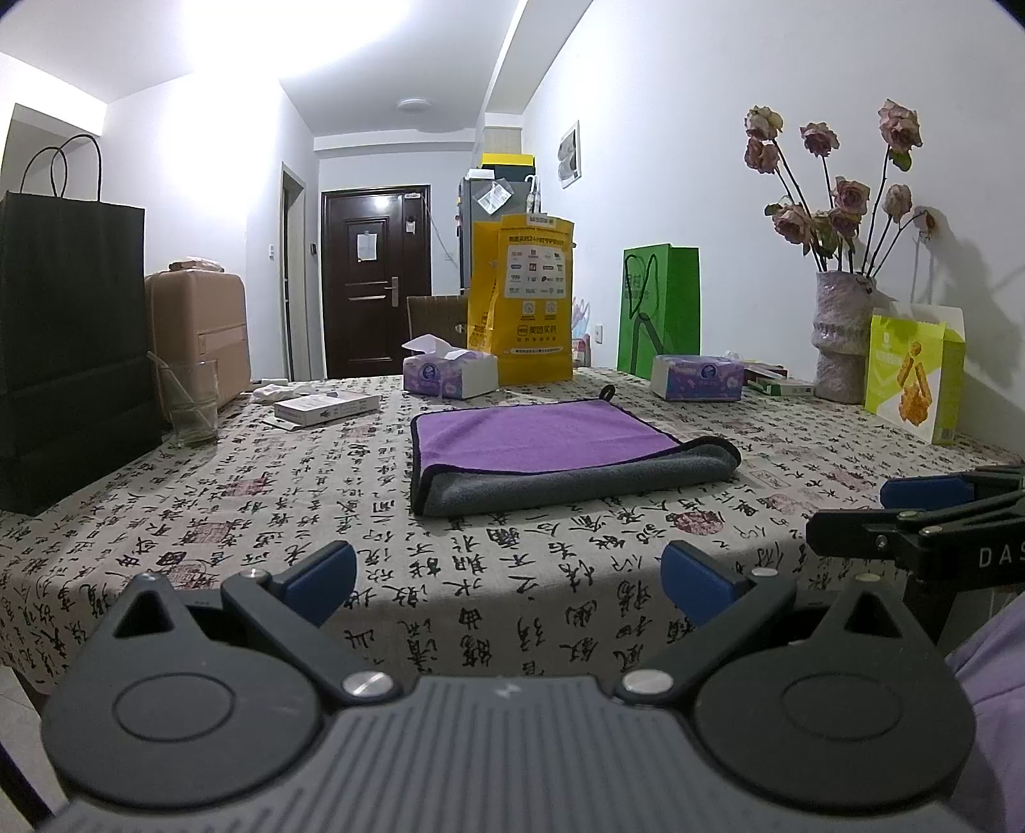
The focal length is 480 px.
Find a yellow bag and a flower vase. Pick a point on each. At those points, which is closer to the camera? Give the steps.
Yellow bag: pixel (521, 284), depth ~ 79.2 cm
Flower vase: pixel (845, 299), depth ~ 66.5 cm
Comparison: 66.5 < 79.2
Closer to the camera: flower vase
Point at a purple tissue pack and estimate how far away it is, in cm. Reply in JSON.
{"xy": [678, 377], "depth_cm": 70.2}
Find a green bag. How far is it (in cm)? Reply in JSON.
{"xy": [660, 311], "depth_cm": 86.0}
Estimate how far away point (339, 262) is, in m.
4.548
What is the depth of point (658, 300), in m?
0.863
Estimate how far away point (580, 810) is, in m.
0.037
